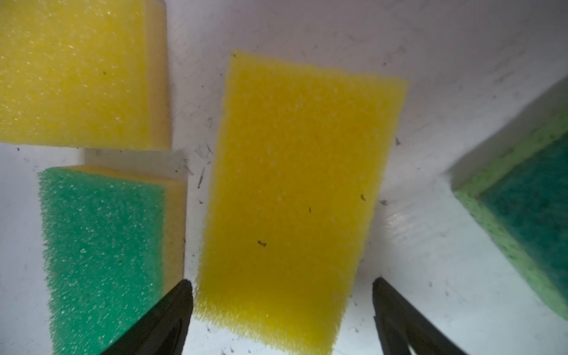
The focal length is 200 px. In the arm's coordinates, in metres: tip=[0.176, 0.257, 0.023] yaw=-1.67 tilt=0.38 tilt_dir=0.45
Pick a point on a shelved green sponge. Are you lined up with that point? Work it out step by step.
Shelved green sponge: pixel (513, 197)
Spot straight below the gripper: (281, 288)
Gap right in the image ≈ 0.085 m
Gap up in the image ≈ 0.046 m
Image right, in the arm's axes = (cos(yaw), sin(yaw)) = (cos(-1.67), sin(-1.67)) = (-0.099, -0.995)
Image up, in the arm's axes = (-sin(yaw), cos(yaw)) = (0.995, -0.099)
Move = gap right × image right + gap up × image up = 0.085 × (-0.099, -0.995) + 0.046 × (0.995, -0.099) = (0.037, -0.089) m
New position = tip + move = (0.176, 0.257) + (0.037, -0.089) = (0.213, 0.168) m
Distance to move = √(0.037² + (-0.089)²) = 0.096 m
Lined up (within 0.02 m)? 0.096 ≥ 0.02, so no
